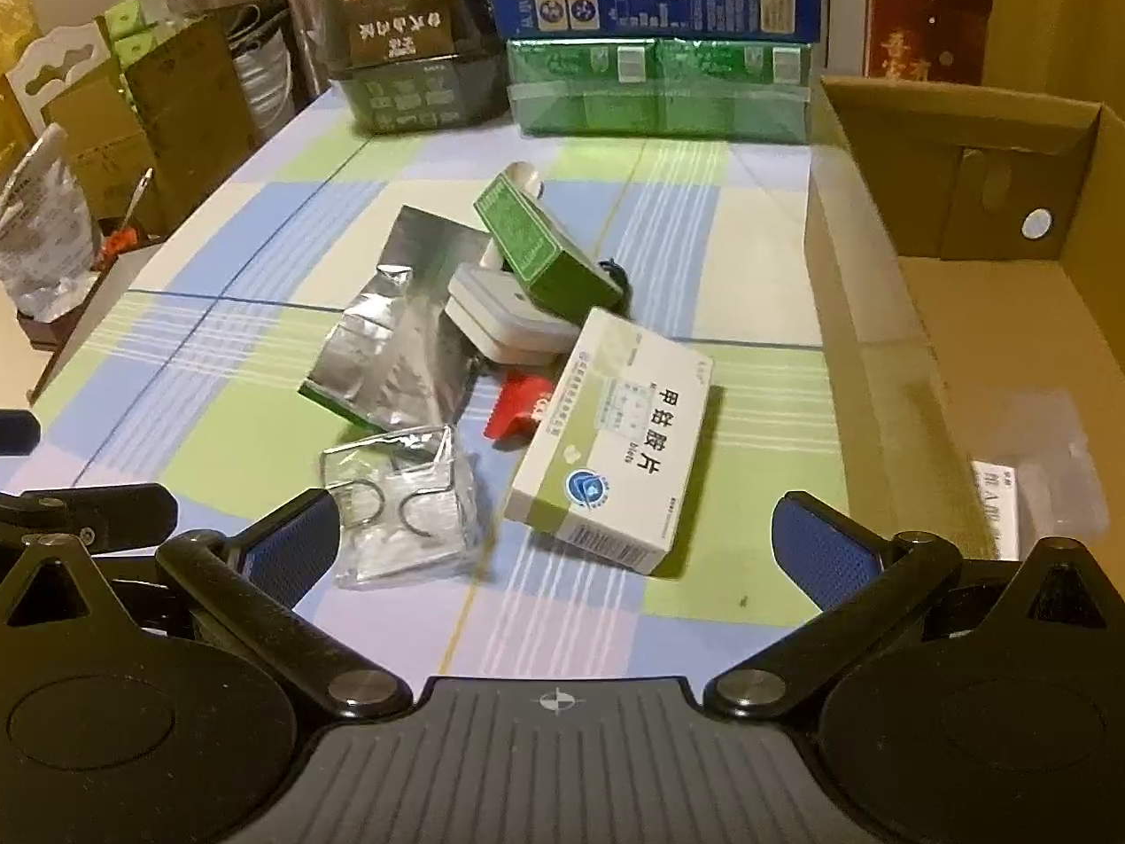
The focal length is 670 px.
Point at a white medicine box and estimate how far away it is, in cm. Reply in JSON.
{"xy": [615, 433], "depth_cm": 29.6}
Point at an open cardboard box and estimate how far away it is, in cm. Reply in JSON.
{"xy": [1106, 345], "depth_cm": 32.2}
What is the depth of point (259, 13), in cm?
134.8
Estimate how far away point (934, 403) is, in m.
0.176
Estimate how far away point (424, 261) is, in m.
0.388
